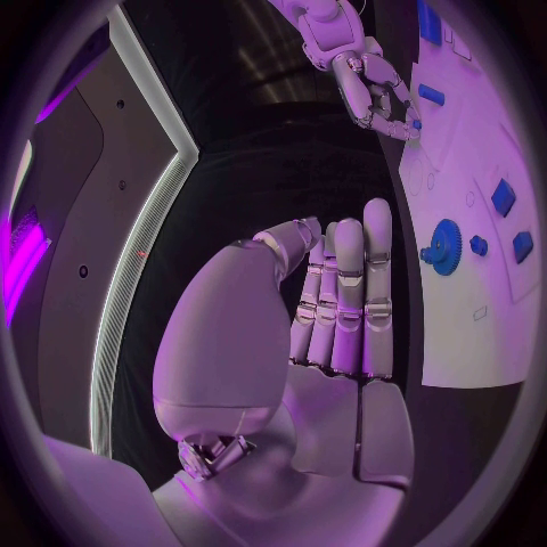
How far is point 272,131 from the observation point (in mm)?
1048

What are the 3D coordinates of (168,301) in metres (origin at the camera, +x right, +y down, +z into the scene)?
(-0.709, 0.144, 0.864)

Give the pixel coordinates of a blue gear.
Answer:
(446, 245)

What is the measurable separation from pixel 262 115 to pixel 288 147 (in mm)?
386

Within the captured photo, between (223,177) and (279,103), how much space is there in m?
0.645

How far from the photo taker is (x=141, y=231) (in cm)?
100.5

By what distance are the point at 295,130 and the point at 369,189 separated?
68.5 centimetres

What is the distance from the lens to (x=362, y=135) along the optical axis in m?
0.814

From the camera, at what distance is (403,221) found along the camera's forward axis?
0.299 meters

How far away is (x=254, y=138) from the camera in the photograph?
108.7 centimetres

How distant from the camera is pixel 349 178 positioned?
0.753 m

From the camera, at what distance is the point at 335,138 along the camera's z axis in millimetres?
862

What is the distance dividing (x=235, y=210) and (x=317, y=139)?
694mm

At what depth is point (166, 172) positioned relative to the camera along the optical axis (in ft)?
3.616

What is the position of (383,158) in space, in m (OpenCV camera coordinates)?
(0.673, -0.576, 0.720)
